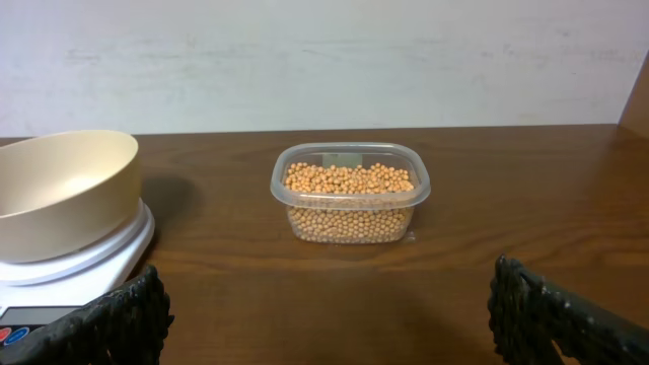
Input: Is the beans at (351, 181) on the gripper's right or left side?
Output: Should be right.
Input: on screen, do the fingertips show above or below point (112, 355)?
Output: In the frame, the fingertips are above point (112, 355).
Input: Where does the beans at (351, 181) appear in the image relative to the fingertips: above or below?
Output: In the image, the beans at (351, 181) is above the fingertips.
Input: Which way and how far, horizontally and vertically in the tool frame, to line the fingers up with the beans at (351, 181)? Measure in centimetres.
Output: Move 3.2 centimetres to the right and 8.3 centimetres down.
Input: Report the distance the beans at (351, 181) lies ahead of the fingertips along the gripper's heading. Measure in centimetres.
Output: Approximately 26.3 centimetres.
